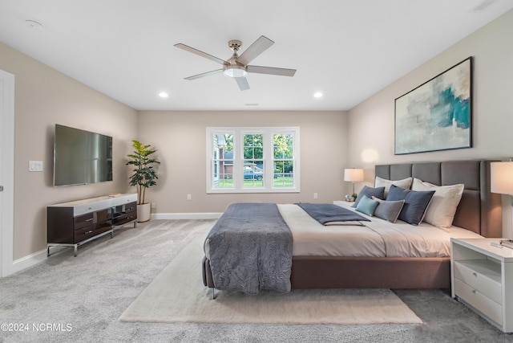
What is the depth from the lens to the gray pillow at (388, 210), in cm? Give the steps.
Opposite edges: (372, 197), (395, 222)
Actual size across the view ≈ 39.1 cm
Apparent size = √((395 − 372)² + (222 − 197)²) = 34 px
Focal length ≈ 220 px
Distance = focal length × actual size ÷ apparent size = 220 × 39.1 ÷ 34 = 253.0 cm
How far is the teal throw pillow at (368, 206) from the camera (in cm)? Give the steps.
Opposite edges: (358, 201), (376, 209)
Actual size across the view ≈ 24.9 cm
Apparent size = √((376 − 358)² + (209 − 201)²) = 20 px
Distance = focal length × actual size ÷ apparent size = 220 × 24.9 ÷ 20 = 273.9 cm
